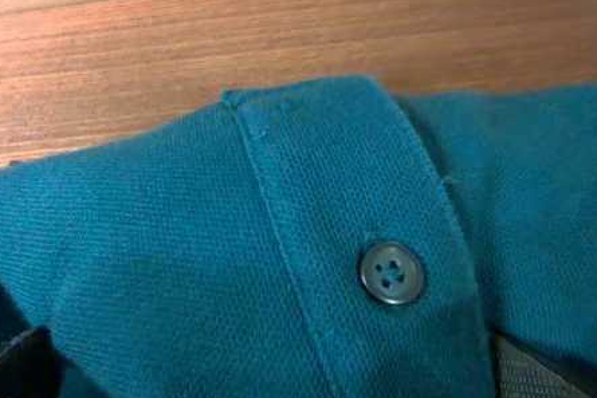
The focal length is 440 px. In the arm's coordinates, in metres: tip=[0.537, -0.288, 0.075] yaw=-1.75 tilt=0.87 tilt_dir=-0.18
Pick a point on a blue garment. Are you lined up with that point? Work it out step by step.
Blue garment: at (171, 241)
Going straight down, the gripper lands at: (275, 352)
Error right in the picture ≈ -0.023 m
Error up in the picture ≈ 0.022 m
Picture right, in the arm's axes = (cos(yaw), sin(yaw)) = (cos(-1.75), sin(-1.75)) = (-0.178, -0.984)
Picture up, in the arm's axes = (-sin(yaw), cos(yaw)) = (0.984, -0.178)
Move = error right * picture right + error up * picture up = -0.023 * (-0.178, -0.984) + 0.022 * (0.984, -0.178) = (0.026, 0.019) m
Goal = tip + move = (0.537, -0.288) + (0.026, 0.019) = (0.563, -0.269) m
Length of the move = sqrt(0.026^2 + 0.019^2) = 0.032 m
Lined up (within 0.02 m)? 0.032 >= 0.02, so no
